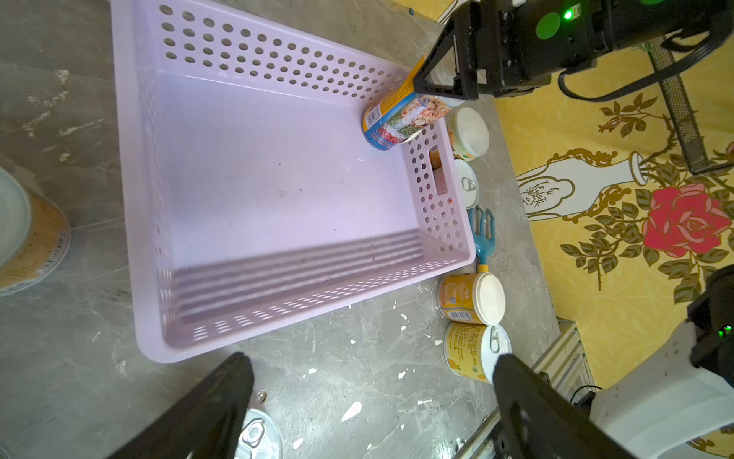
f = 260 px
is the yellow can near (470, 295) left of the jaws
a) Yes
b) No

b

Forward distance along the gripper's pointing direction, fingertips to the yellow can near (470, 295)?
a) 33.0 cm
b) 13.1 cm
c) 20.8 cm

c

Are my finger tips less than 41 cm off from the basket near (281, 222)?
a) Yes
b) No

a

